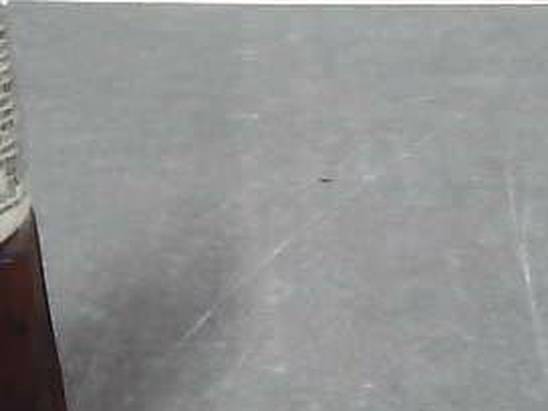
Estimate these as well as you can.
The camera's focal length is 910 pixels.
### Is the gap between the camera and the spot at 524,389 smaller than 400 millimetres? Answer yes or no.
yes

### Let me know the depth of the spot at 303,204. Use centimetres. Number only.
43.0

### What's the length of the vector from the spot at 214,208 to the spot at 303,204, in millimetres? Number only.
42

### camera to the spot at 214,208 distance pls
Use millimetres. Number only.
424

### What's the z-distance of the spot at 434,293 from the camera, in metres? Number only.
0.368

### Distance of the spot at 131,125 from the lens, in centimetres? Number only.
50.0

